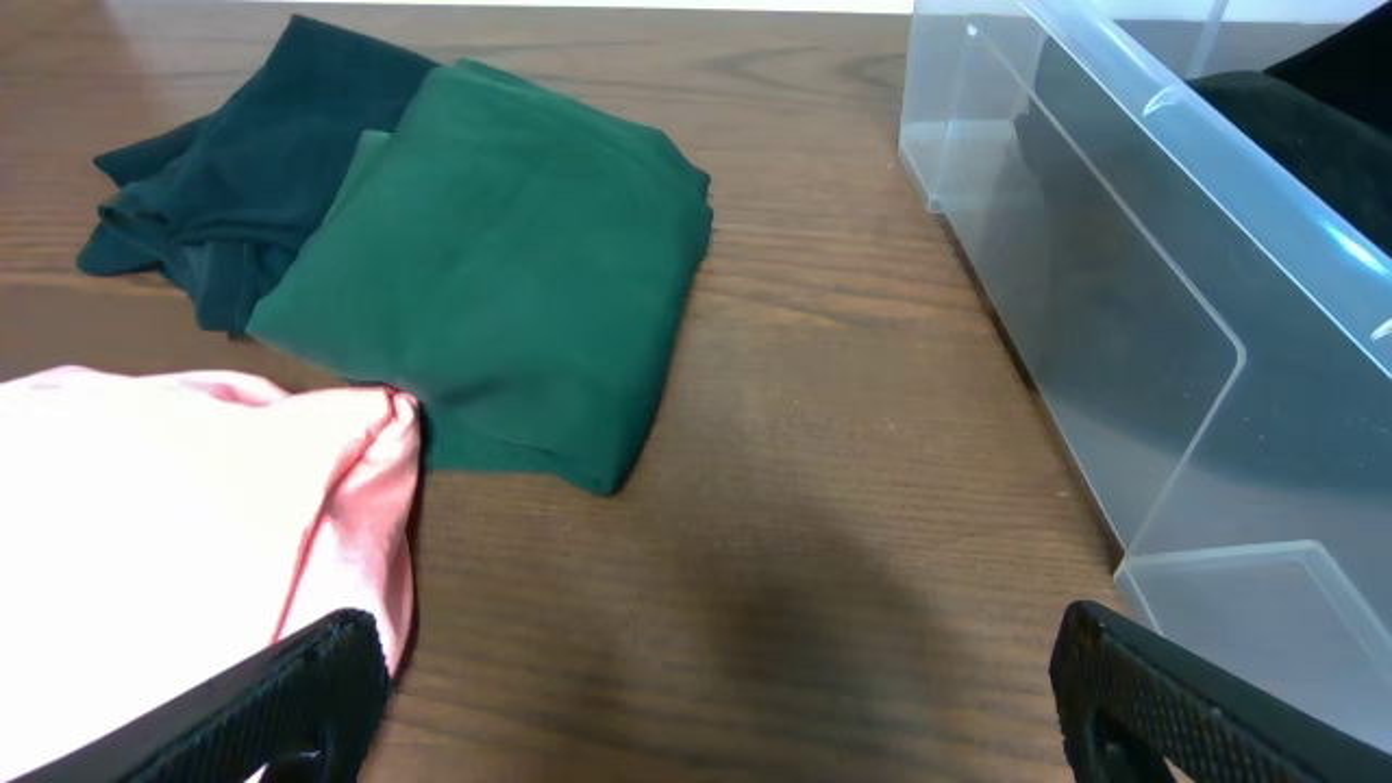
**Question:** Does the dark green cloth at 486,283 fit in 20 cm of space side to side? Yes or no?
**Answer:** yes

**Question:** Which is further into the scene, the pink garment or the dark green cloth at 486,283?
**Answer:** dark green cloth

